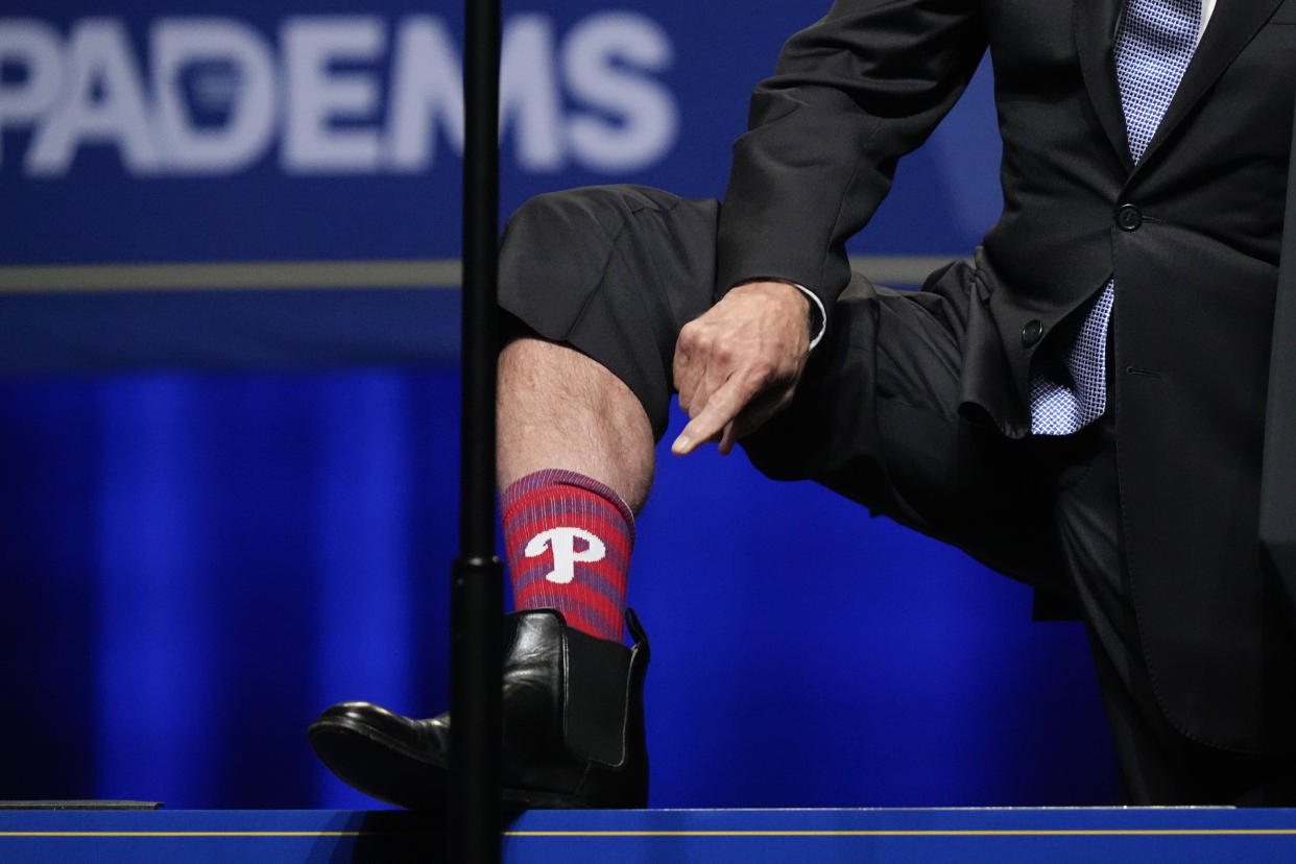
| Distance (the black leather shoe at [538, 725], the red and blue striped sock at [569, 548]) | 0.7 feet. |
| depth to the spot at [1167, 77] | 7.3 feet. |
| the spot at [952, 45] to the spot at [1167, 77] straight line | 0.9 feet. |
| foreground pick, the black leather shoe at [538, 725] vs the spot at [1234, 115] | The black leather shoe at [538, 725]. |
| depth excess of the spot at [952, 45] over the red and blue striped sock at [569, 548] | 1.3 feet. |
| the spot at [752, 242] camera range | 7.2 feet. |
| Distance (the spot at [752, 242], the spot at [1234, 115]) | 1.6 feet. |
